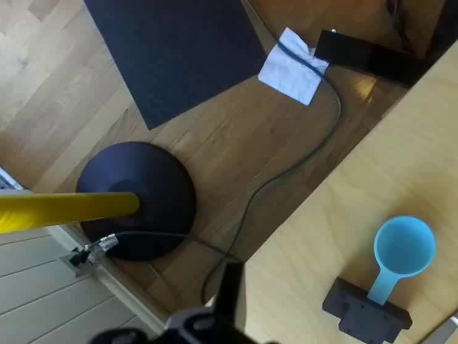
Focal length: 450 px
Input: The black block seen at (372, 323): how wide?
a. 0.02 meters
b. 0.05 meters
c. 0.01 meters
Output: b. 0.05 meters
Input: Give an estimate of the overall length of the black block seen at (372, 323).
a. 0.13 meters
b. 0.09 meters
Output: b. 0.09 meters
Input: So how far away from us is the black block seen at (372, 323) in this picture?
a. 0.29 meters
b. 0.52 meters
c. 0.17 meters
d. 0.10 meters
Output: b. 0.52 meters
